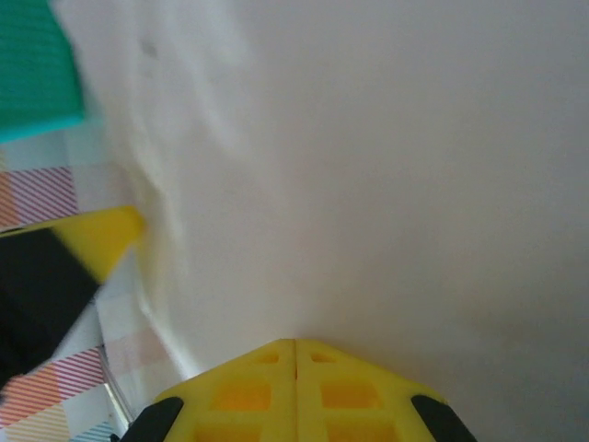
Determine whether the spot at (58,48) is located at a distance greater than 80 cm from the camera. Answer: No.
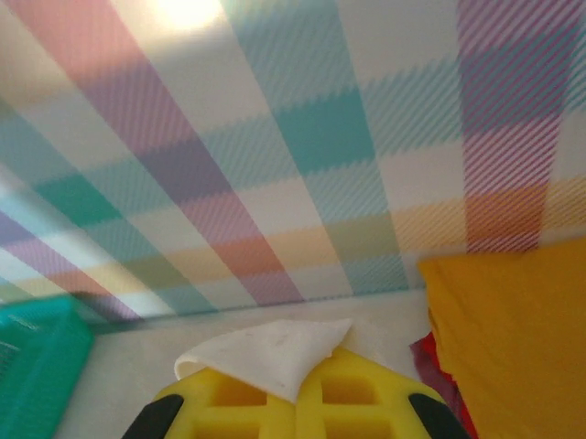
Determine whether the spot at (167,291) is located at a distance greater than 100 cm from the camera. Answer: No.
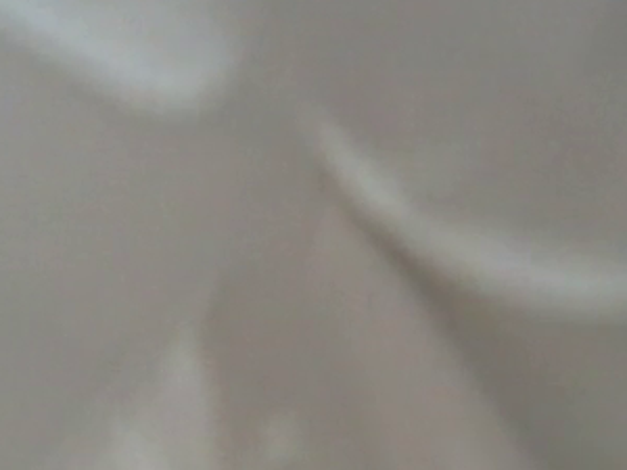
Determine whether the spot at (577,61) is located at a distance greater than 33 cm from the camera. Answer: No.
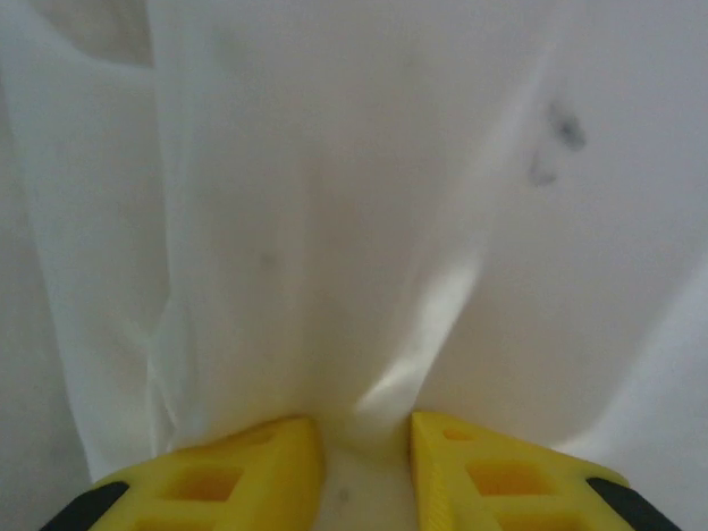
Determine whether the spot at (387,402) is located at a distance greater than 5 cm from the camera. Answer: Yes.
